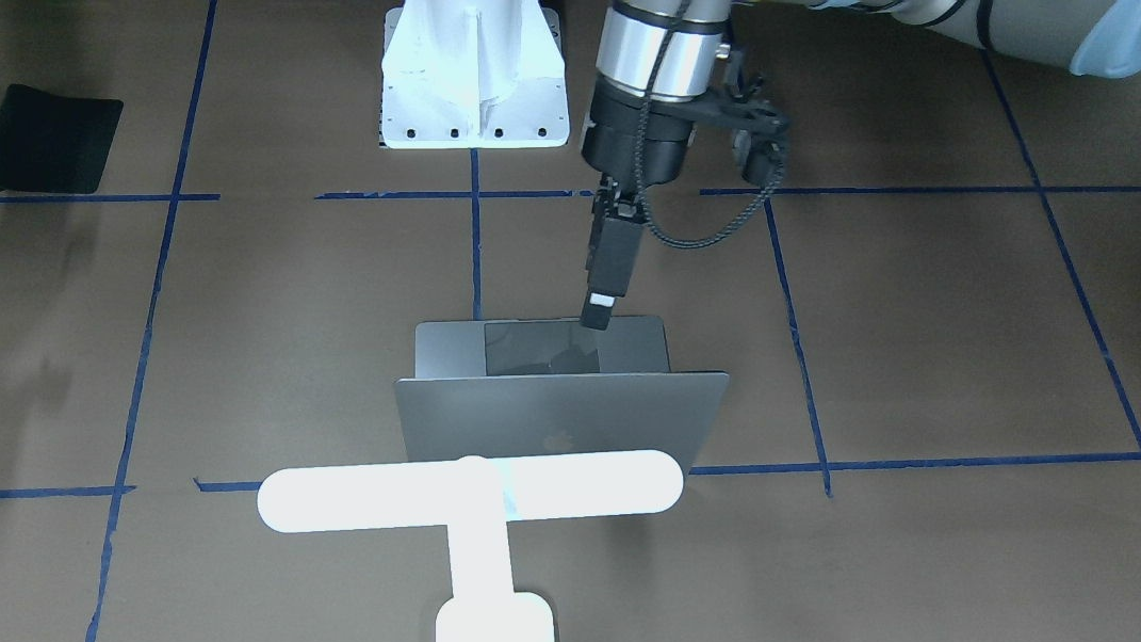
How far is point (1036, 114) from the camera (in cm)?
111.5
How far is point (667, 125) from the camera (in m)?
0.481
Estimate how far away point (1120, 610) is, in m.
0.808
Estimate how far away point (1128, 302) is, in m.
0.976
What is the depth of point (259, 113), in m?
1.034
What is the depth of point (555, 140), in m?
1.030
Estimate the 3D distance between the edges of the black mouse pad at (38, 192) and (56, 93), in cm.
16.1
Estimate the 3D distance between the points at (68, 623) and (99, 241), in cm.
47.2
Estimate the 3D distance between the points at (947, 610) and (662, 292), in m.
0.486
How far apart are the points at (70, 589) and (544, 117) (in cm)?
82.3
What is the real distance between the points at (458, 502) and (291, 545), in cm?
40.3
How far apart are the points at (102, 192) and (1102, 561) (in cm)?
129.5
